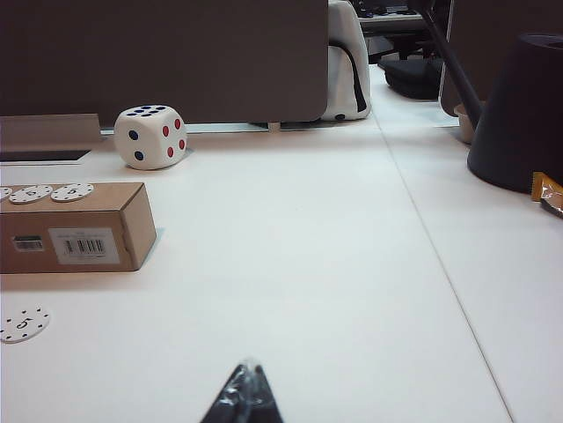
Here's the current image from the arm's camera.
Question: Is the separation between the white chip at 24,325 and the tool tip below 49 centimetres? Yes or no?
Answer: yes

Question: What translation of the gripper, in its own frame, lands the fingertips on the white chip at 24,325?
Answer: left by 21.0 centimetres, then down by 17.1 centimetres, then forward by 16.4 centimetres

